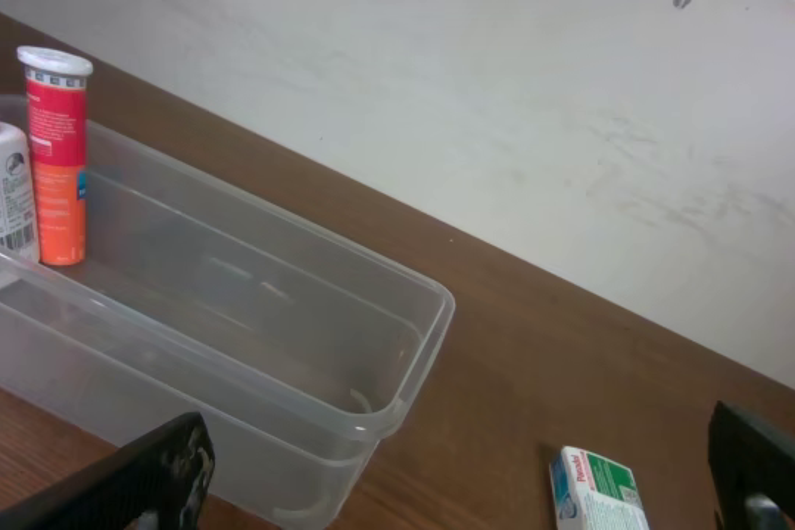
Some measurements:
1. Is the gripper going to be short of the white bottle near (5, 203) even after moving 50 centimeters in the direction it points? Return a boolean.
false
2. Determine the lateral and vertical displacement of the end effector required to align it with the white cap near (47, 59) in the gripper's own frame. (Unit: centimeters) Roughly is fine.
left by 23 / up by 6
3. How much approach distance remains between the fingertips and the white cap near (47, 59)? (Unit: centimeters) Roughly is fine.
22
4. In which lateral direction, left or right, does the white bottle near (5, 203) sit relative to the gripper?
left
